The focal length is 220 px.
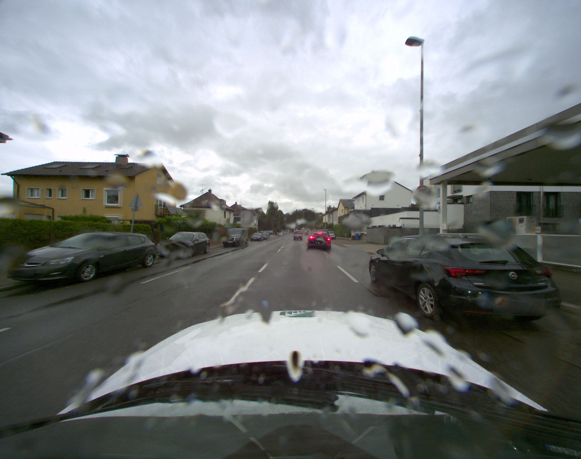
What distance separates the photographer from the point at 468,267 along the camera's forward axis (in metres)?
3.14

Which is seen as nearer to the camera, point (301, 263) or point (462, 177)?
point (301, 263)

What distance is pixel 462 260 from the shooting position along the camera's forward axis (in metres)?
3.27

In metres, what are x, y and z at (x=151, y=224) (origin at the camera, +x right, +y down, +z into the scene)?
(-11.04, -0.26, 16.78)

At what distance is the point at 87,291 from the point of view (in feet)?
18.9

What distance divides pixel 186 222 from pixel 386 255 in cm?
1811

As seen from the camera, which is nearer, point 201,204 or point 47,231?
point 47,231

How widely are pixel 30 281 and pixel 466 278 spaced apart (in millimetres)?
10104

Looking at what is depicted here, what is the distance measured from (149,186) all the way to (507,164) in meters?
30.2

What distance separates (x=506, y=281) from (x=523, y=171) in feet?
44.4

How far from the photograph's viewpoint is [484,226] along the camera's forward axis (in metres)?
19.7

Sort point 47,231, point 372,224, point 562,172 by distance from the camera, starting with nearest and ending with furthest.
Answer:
point 47,231
point 562,172
point 372,224

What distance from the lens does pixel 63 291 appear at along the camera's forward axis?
5.83 m

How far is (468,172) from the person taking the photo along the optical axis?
11.2 meters

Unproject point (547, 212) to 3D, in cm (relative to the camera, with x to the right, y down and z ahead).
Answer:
(2223, -133, 1907)

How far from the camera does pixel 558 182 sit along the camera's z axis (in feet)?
45.2

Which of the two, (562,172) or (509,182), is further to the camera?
(509,182)

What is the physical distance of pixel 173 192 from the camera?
29.6 metres

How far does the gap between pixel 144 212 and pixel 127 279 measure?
796 inches

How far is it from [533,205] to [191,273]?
2714 centimetres

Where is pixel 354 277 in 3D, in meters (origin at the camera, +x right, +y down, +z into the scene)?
(1.96, 1.59, 7.12)

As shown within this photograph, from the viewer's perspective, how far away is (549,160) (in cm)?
999

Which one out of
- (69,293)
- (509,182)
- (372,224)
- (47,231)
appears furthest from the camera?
(372,224)
